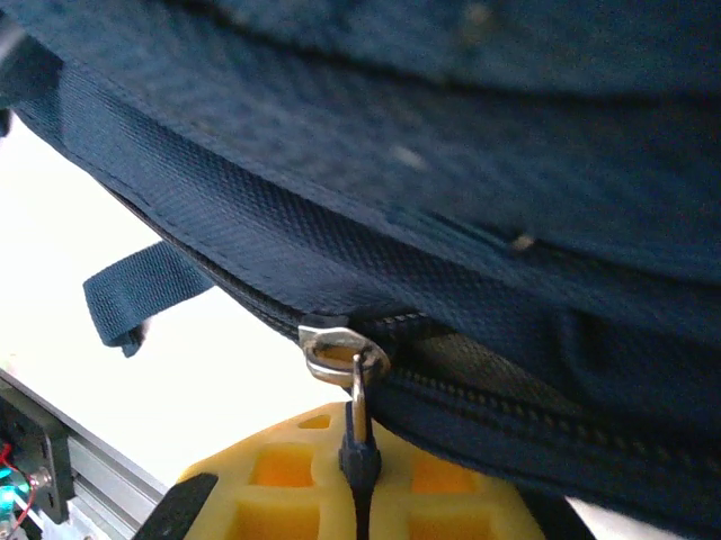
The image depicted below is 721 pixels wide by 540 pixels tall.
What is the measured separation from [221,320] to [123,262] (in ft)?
0.155

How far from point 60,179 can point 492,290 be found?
0.722ft

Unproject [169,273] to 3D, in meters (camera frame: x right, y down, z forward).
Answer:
(-0.068, 0.002, 0.160)

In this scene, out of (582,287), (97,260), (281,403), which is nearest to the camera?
(582,287)

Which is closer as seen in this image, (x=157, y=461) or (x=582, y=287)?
(x=582, y=287)

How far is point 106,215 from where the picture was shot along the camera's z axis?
189 mm

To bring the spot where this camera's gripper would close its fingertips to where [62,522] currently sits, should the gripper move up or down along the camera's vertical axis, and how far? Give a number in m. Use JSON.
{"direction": "down", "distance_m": 0.129}

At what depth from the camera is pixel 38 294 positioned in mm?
247

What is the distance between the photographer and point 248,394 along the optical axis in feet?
0.504

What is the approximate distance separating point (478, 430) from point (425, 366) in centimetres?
1.4

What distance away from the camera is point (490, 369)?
0.225ft

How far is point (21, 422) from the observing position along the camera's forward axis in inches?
11.02

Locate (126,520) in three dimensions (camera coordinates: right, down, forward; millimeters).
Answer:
(-125, 137, 236)

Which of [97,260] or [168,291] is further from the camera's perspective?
[97,260]

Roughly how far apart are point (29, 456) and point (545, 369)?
1.115 feet

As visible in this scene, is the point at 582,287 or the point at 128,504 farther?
the point at 128,504

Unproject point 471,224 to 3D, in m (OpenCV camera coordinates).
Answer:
(0.016, -0.006, 0.062)

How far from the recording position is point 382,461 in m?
0.067

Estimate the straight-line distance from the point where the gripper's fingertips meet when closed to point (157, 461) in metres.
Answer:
0.153

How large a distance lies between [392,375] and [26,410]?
30.7 centimetres

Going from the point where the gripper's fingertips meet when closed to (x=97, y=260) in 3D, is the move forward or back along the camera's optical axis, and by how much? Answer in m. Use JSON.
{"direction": "forward", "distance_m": 0.107}

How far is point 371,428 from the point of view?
67 millimetres

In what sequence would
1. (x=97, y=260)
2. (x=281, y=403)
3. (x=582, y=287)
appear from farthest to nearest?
(x=97, y=260), (x=281, y=403), (x=582, y=287)

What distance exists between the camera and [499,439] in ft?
0.205

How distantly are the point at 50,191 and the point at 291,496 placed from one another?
0.224 metres

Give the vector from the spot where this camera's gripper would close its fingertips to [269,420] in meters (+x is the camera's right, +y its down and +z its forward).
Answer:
(-0.031, 0.018, 0.056)

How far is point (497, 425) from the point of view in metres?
0.063
